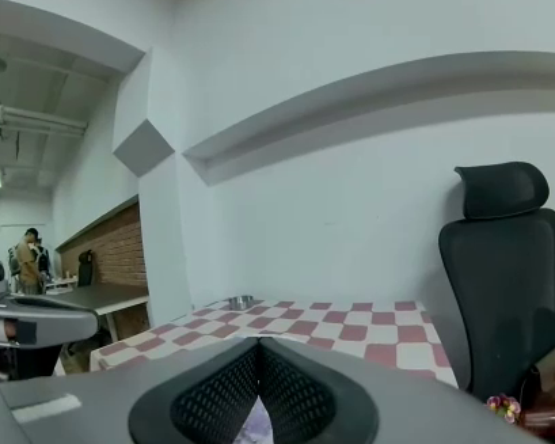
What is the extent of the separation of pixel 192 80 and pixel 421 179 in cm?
112.6

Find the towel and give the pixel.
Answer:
(254,432)

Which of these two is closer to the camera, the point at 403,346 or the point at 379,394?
the point at 379,394

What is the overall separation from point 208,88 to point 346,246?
92.2 cm

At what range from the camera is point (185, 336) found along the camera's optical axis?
518 mm

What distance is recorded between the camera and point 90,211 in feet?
5.697

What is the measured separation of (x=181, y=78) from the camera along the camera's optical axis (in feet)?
3.117

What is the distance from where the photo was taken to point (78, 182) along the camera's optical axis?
205.9cm

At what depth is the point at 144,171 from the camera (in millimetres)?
1039

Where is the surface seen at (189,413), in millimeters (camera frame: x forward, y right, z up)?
(46, -27, -61)

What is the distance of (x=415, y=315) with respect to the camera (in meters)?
0.478

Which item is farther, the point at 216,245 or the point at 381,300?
the point at 216,245

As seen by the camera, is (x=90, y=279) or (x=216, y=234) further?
(x=90, y=279)

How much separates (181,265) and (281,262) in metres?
0.463

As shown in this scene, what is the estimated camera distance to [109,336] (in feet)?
5.920

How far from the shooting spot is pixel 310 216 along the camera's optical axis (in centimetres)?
79.6

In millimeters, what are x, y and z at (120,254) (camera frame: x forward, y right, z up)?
(1604, -1485, -293)

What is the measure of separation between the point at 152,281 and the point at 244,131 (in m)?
0.939
